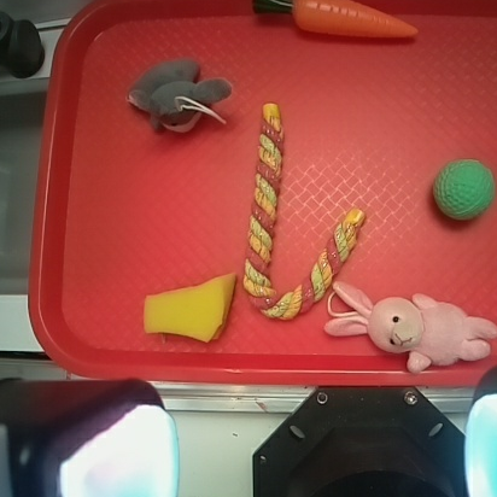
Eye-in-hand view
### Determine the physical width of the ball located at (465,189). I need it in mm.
around 41 mm

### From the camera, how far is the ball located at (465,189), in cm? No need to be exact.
around 27 cm

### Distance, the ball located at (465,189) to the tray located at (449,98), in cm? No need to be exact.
around 9 cm

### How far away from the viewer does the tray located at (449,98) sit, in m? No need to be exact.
around 0.30 m

